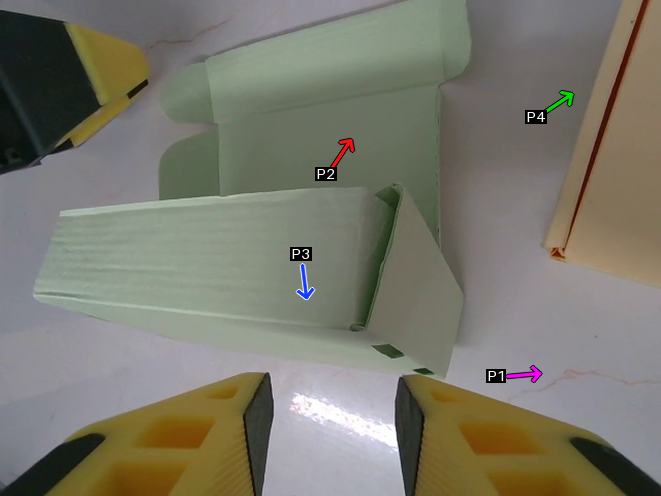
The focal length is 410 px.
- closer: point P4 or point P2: point P4
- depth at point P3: 9.8 cm
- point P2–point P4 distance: 10.3 cm
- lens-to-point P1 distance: 17.9 cm
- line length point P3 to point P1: 13.5 cm
